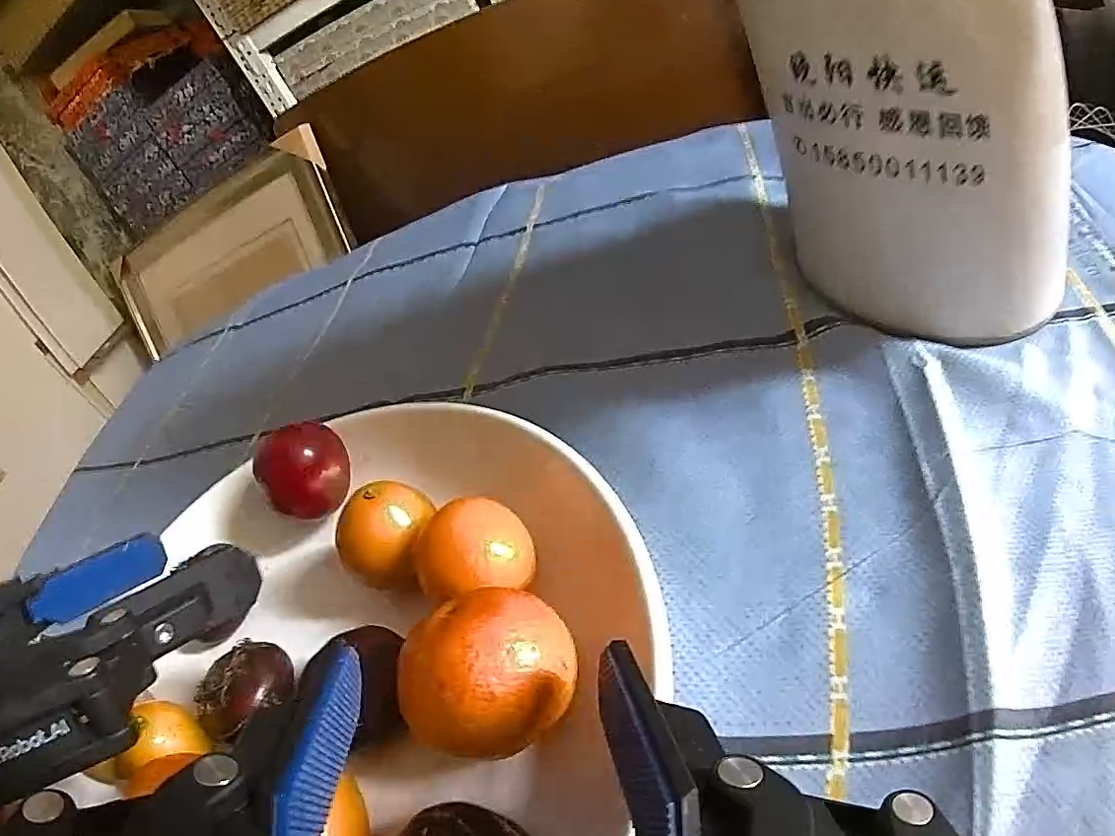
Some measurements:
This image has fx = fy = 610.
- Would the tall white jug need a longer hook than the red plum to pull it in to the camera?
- no
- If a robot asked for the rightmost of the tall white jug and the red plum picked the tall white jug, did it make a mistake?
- no
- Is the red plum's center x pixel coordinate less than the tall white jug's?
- yes
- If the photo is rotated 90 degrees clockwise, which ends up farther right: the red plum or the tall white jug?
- the tall white jug
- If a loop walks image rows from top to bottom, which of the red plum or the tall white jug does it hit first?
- the tall white jug
